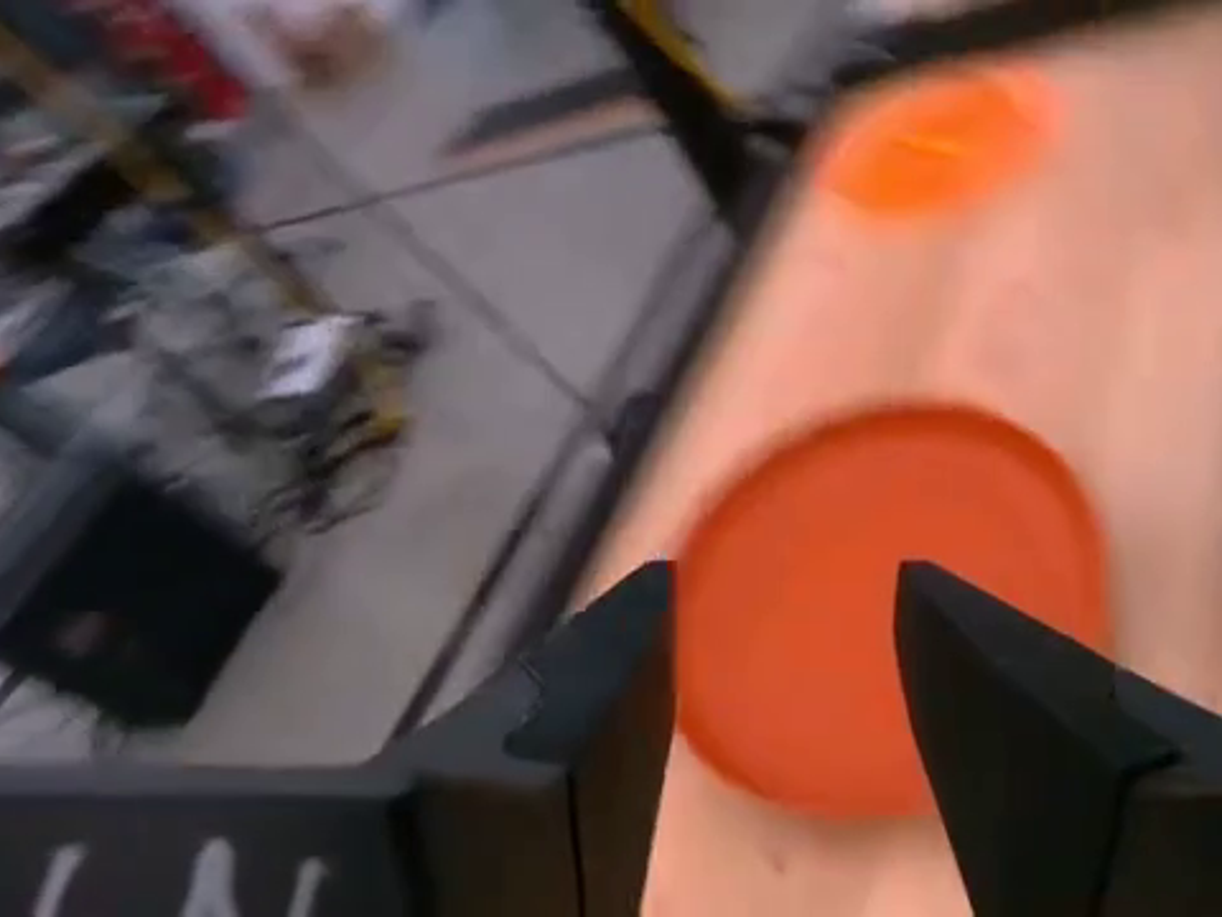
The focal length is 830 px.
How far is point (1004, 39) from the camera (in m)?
0.627
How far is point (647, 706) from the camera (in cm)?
8.0
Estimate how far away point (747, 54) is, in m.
3.489
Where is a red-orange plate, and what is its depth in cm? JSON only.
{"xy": [920, 482], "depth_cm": 40.0}
